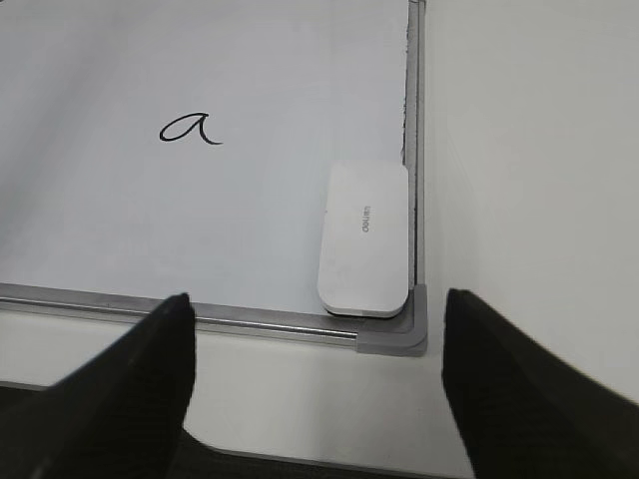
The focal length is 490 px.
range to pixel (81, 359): 32.8 cm
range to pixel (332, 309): 31.0 cm
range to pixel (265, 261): 36.0 cm
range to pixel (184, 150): 42.9 cm
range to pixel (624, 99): 45.2 cm
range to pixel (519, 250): 36.3 cm
